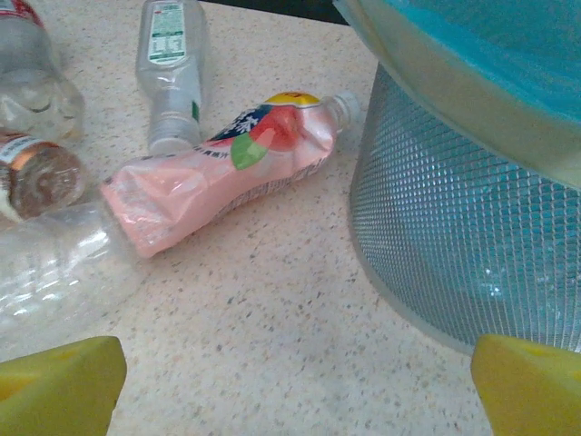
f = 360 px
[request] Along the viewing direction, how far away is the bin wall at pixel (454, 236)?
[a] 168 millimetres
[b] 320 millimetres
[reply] [a] 168 millimetres
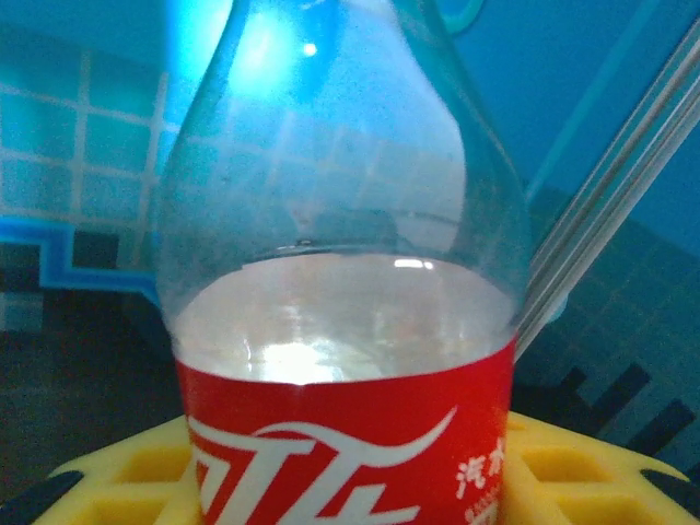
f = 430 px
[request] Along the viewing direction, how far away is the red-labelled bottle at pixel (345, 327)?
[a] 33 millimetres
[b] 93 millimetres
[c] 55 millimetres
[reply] [c] 55 millimetres
